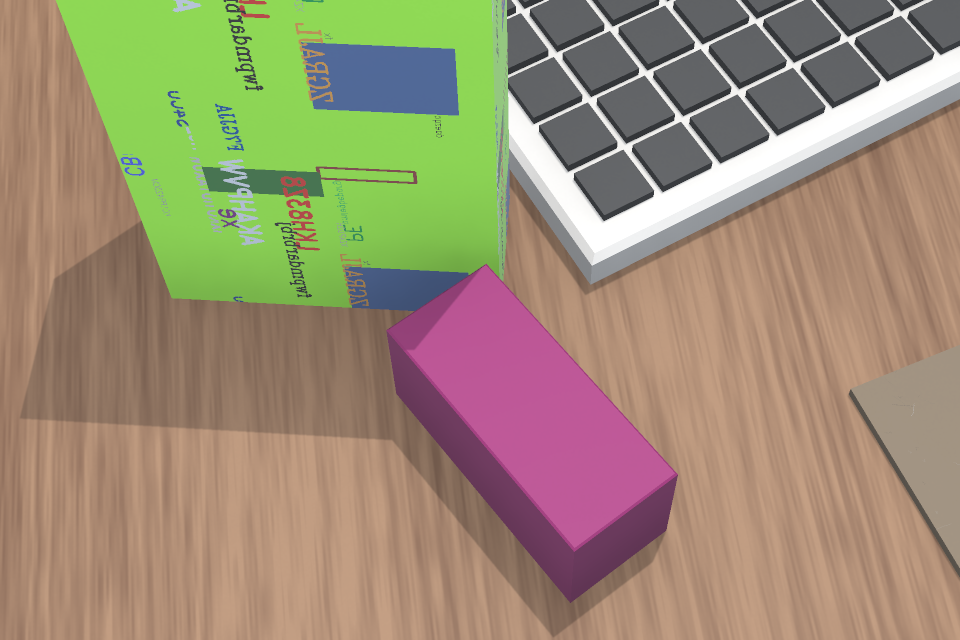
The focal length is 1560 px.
Find which of the block seen at 531,431 and pixel 937,104 lies farther from the camera.
Pixel 937,104
Find which of pixel 278,297 and pixel 354,168 lies farther from the camera.
Pixel 278,297
Find which of pixel 533,504 and pixel 534,192 lies farther from the camera.
Pixel 534,192
